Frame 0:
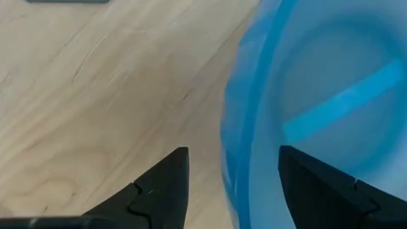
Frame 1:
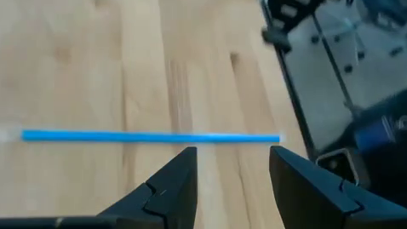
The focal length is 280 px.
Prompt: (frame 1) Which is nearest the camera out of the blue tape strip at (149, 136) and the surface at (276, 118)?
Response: blue tape strip at (149, 136)

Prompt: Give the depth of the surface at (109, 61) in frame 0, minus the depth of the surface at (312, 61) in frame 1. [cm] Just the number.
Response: -203.3

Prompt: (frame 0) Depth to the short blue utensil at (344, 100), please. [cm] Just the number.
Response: 14.6

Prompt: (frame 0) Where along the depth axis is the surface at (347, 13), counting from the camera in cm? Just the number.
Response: 12.6

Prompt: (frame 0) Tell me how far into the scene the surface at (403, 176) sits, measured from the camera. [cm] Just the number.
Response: 15.8

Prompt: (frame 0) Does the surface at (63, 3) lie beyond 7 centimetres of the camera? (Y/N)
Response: Y

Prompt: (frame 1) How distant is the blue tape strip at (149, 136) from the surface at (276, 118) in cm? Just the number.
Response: 17.3

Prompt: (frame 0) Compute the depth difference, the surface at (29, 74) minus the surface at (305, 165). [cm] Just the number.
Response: 2.4

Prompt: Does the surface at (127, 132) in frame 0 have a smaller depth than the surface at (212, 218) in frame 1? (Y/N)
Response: Y

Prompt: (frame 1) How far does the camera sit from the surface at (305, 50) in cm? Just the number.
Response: 218.1

